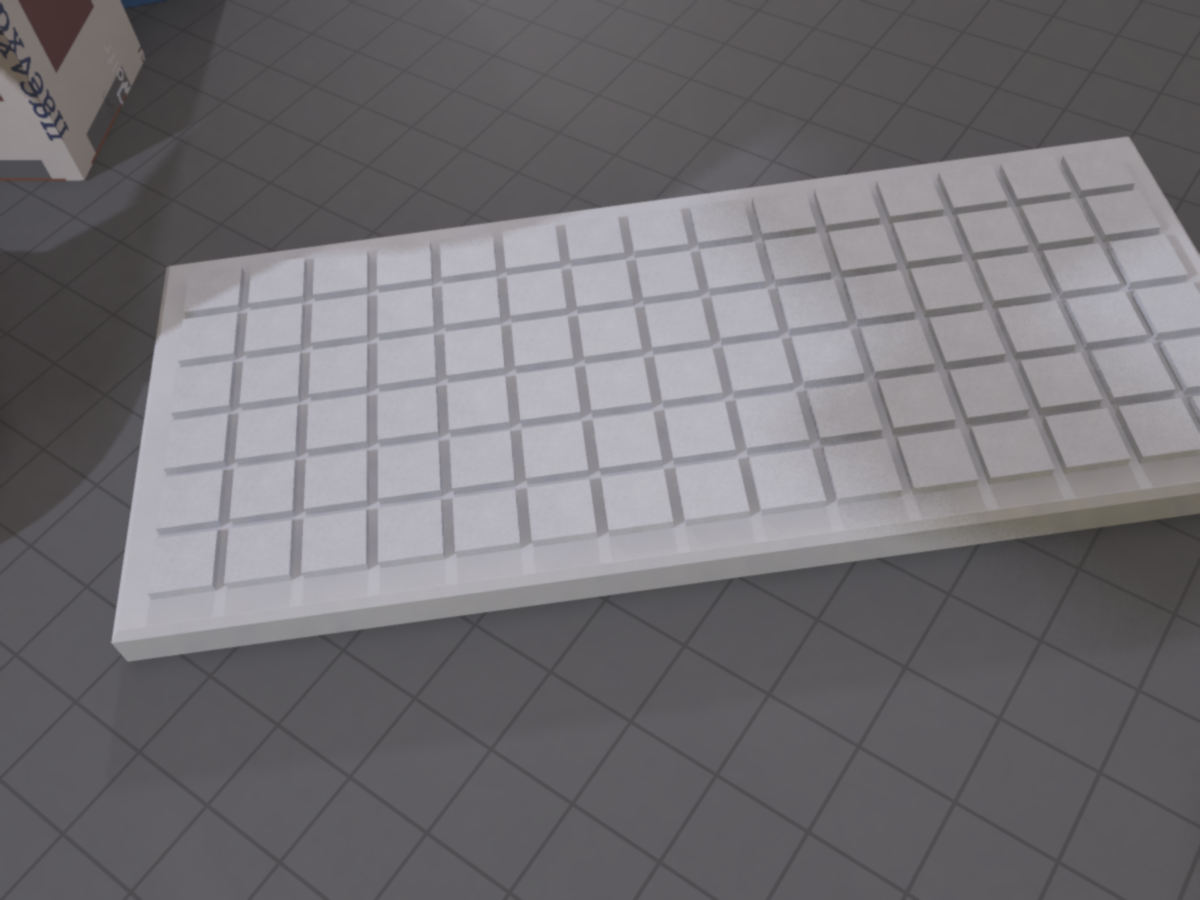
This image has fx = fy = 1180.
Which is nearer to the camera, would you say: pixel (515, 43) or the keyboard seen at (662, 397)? the keyboard seen at (662, 397)
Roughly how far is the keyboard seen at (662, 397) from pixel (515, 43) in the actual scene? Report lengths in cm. 19.3 cm
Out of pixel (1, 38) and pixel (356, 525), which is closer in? pixel (356, 525)
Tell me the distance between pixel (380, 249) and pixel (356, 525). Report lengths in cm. 9.9 cm
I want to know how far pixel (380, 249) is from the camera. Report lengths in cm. 35.6 cm
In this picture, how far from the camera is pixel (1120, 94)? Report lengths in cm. 39.9 cm
